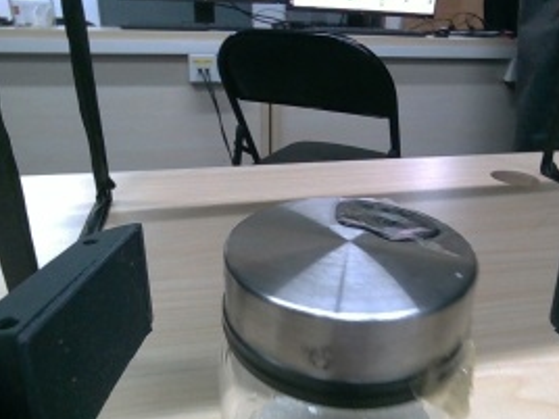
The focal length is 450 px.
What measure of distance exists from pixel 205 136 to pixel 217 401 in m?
1.360

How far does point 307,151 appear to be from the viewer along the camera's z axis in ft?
4.412

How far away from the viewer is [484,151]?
70.09 inches

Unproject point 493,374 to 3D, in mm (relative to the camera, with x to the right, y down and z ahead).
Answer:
(115, 89, 236)

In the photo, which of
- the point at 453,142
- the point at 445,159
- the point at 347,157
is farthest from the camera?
the point at 453,142

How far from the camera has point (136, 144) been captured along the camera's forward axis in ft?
4.912

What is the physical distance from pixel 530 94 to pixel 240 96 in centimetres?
89.9

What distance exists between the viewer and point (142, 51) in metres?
1.375

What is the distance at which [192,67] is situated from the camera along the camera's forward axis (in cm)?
142.1

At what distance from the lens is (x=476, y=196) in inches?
17.79

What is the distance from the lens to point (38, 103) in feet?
4.569

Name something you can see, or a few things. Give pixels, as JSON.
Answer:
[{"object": "brushed metal lid", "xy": [347, 284]}]

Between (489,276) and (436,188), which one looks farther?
(436,188)

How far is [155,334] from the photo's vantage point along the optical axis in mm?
270

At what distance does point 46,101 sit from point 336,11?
1078mm

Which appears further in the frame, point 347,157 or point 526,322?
point 347,157

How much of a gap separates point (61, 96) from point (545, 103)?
57.88 inches

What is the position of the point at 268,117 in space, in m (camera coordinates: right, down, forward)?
(-0.036, -0.315, 1.566)
